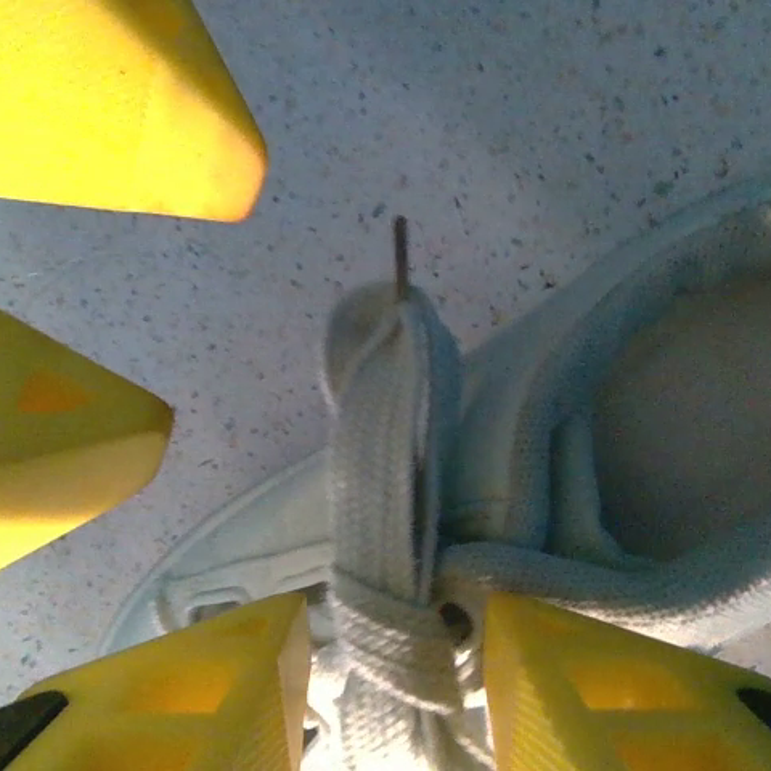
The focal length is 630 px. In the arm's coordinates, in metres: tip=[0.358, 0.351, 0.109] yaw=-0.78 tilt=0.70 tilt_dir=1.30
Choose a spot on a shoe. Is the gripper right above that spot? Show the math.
Shoe: at (660, 458)
Spot straight below the gripper: (404, 620)
Gap right in the picture ≈ 0.039 m
Gap up in the picture ≈ 0.026 m
Picture right, in the arm's axes = (cos(yaw), sin(yaw)) = (cos(-0.78), sin(-0.78)) = (0.711, -0.703)
Picture up, in the arm's axes = (-sin(yaw), cos(yaw)) = (0.703, 0.711)
Move = gap right · picture right + gap up · picture up = 0.039 · (0.711, -0.703) + 0.026 · (0.703, 0.711) = (0.046, -0.009) m
Goal = tip + move = (0.358, 0.351) + (0.046, -0.009) = (0.404, 0.342) m
Distance to move = √(0.046² + (-0.009)²) = 0.047 m
Lined up (within 0.02 m)? 0.047 ≥ 0.02, so no
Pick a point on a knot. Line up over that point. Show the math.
Knot: at (395, 643)
Spot straight below the gripper: (404, 620)
Gap right in the picture ≈ -0.001 m
Gap up in the picture ≈ -0.004 m
Picture right, in the arm's axes = (cos(yaw), sin(yaw)) = (cos(-0.78), sin(-0.78)) = (0.711, -0.703)
Picture up, in the arm's axes = (-sin(yaw), cos(yaw)) = (0.703, 0.711)
Move = gap right · picture right + gap up · picture up = -0.001 · (0.711, -0.703) + (-0.004) · (0.703, 0.711) = (-0.004, -0.002) m
Goal = tip + move = (0.358, 0.351) + (-0.004, -0.002) = (0.354, 0.349) m
Distance to move = √((-0.004)² + (-0.002)²) = 0.004 m
Lined up already (within 0.02 m)? 0.004 < 0.02, so yes
